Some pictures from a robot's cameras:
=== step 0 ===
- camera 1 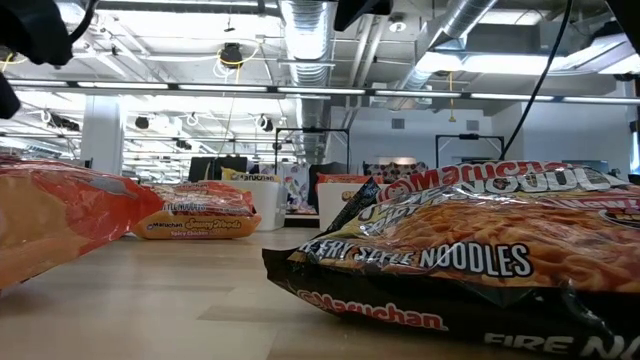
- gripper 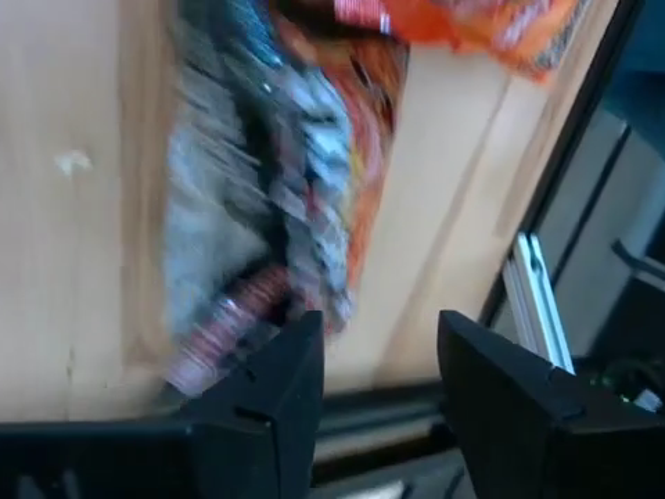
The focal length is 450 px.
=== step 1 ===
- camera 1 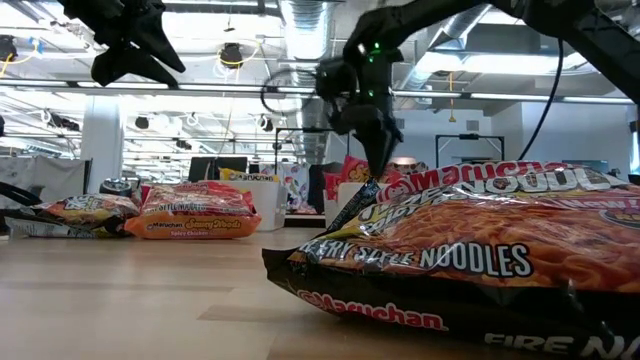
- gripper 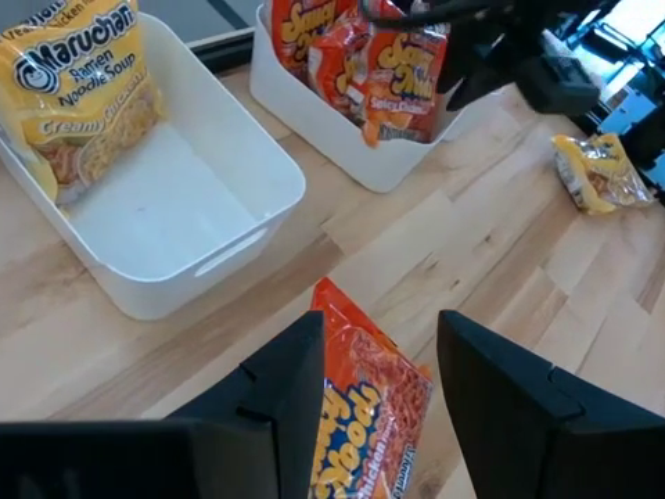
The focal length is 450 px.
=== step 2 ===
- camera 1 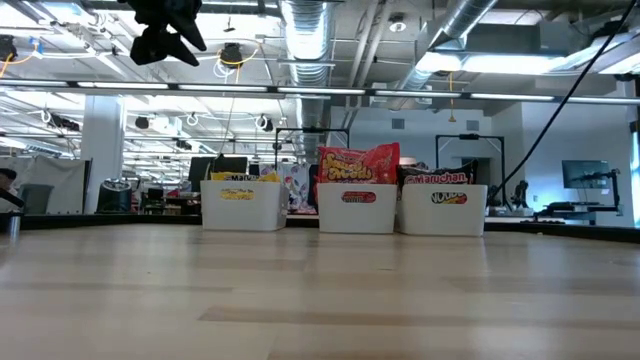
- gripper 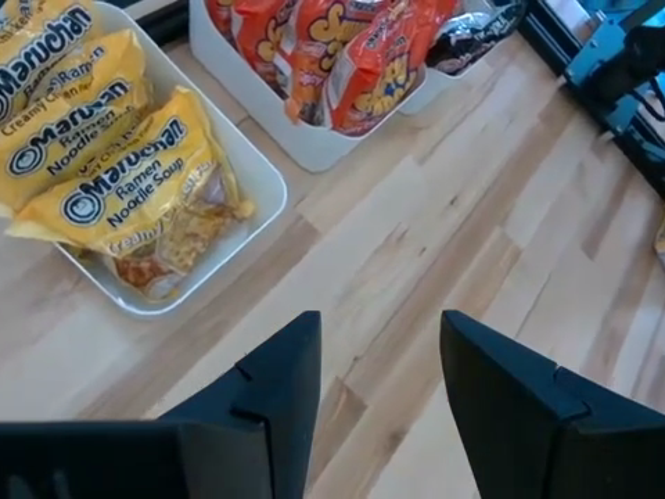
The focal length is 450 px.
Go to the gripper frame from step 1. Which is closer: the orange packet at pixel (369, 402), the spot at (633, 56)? The orange packet at pixel (369, 402)
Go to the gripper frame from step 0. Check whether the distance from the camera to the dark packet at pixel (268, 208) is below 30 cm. Yes
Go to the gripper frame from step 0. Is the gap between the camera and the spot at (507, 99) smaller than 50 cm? Yes
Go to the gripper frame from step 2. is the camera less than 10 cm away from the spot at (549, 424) Yes
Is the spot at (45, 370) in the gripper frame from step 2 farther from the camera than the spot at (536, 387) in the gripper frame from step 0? Yes
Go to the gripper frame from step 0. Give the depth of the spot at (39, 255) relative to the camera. Approximately 15.3 cm
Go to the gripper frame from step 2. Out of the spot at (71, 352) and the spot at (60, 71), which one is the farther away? The spot at (71, 352)
